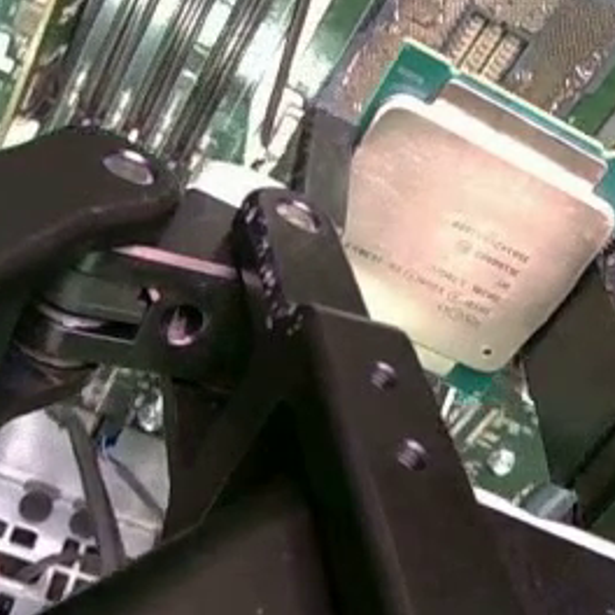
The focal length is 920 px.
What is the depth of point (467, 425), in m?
0.262
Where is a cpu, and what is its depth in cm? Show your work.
Pixel: (481, 250)
Endpoints: (351, 154), (573, 283)
Size in the image = sqrt((573 - 351)^2 + (283 - 154)^2) = 257 px
Physical size: about 4.2 cm
Depth = focal length * physical size / size in the image = 920 * 4.2 / 257 = 15.0 cm
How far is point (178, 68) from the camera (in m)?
0.197
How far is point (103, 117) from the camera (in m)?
0.203
